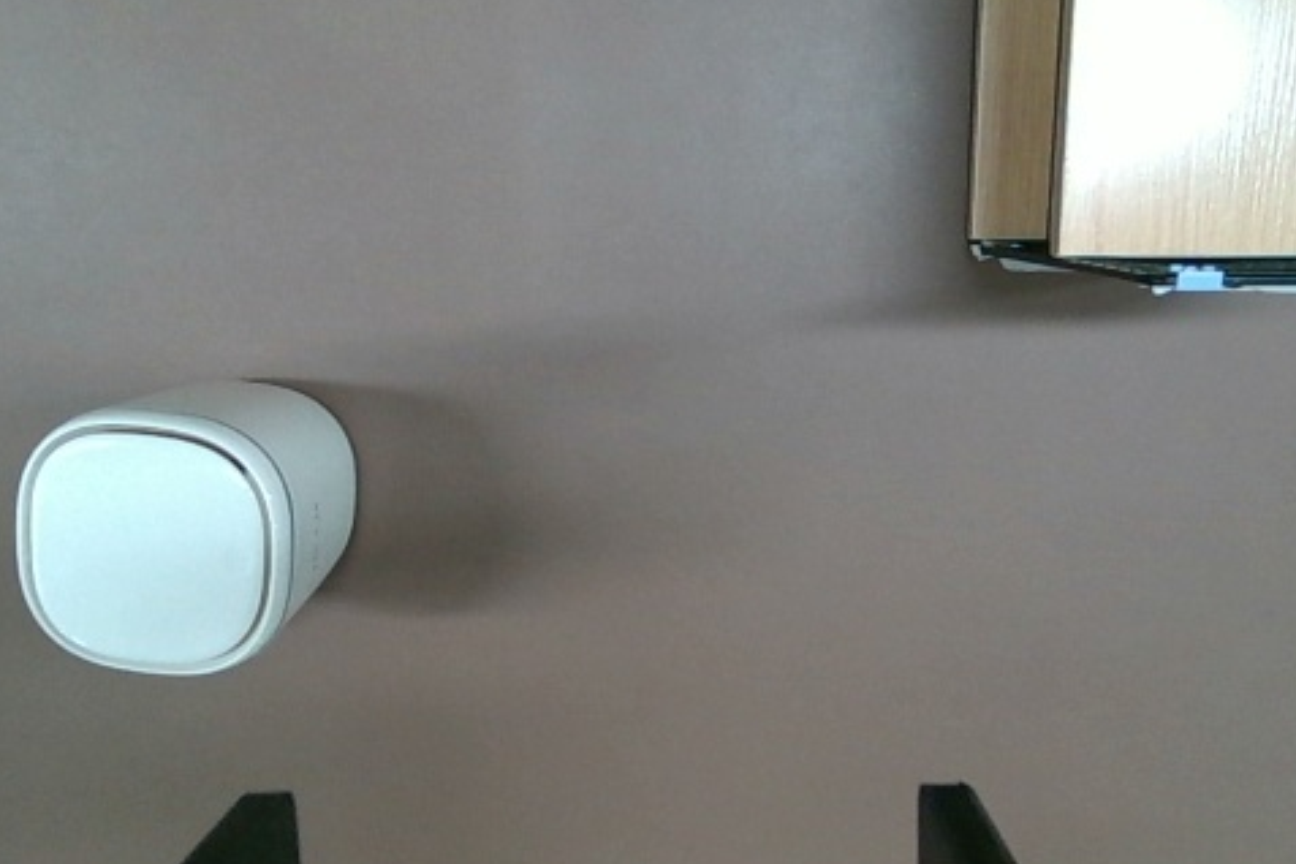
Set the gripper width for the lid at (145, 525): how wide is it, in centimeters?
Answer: 11.9 cm
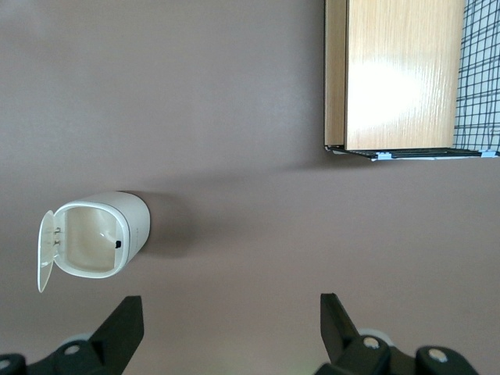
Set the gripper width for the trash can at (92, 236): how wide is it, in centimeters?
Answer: 13.4 cm
